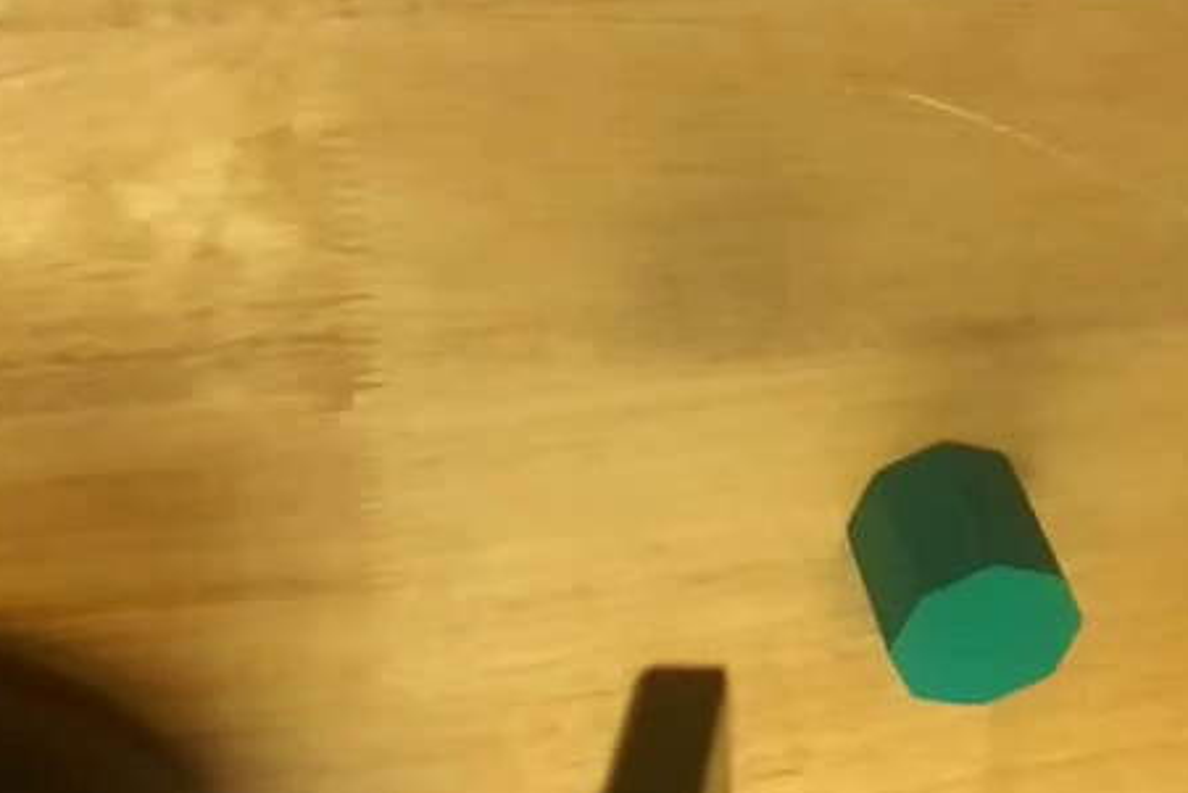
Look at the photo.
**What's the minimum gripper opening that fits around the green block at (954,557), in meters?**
about 0.036 meters

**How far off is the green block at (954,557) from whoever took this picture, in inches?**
about 14.5 inches

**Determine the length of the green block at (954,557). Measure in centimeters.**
about 5.2 centimeters

